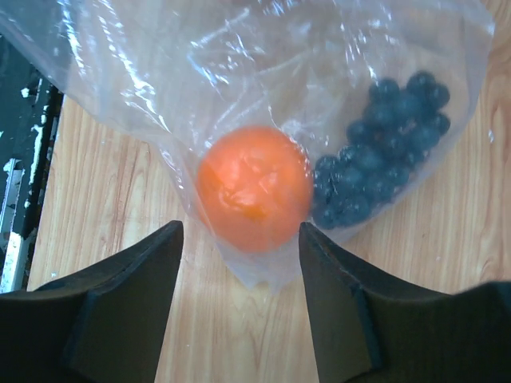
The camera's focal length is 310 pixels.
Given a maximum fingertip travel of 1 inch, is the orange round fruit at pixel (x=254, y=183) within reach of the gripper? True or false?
false
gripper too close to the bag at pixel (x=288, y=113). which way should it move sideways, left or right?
left
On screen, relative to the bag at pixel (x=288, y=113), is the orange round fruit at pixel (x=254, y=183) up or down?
down
